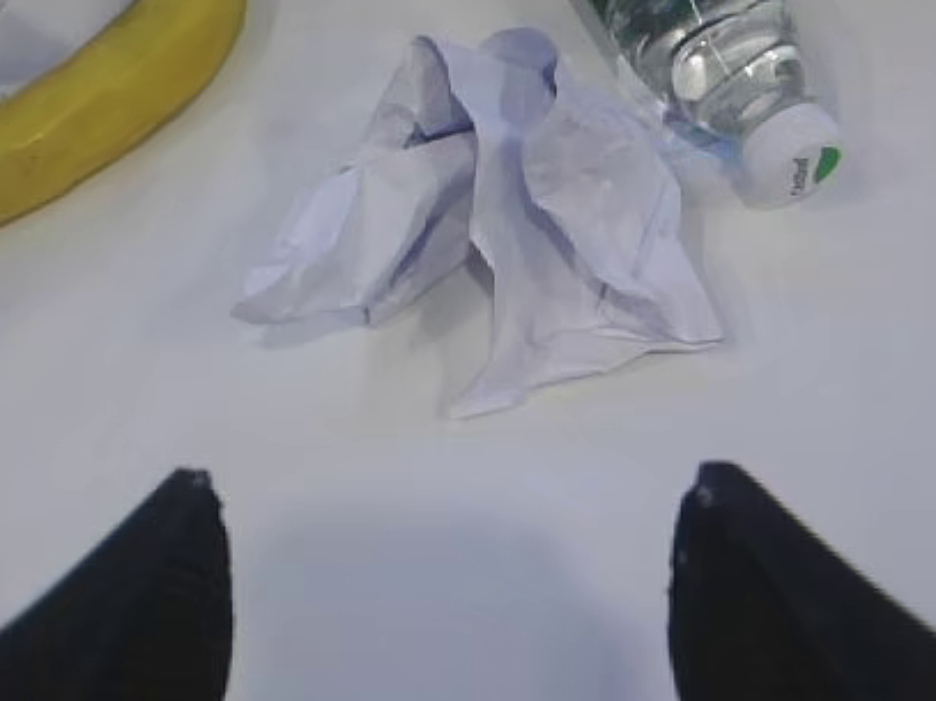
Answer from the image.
<question>How far does the camera sit from the bottle at <688, 5>? Tell me briefly.</question>
<answer>39.9 cm from the camera.</answer>
<question>Which direction, left or right, aligns the end effector with the bottle at <688, 5>? Answer in a sentence.</question>
<answer>The answer is right.</answer>
<question>Given the gripper's current pointing direction, how far ahead of the fingertips is the paper at <500, 157>? Tell me briefly.</question>
<answer>23.3 cm forward.</answer>
<question>For the paper at <500, 157>, what's the left/right correction for the gripper? Tell me briefly.</question>
<answer>2.2 cm right or so.</answer>
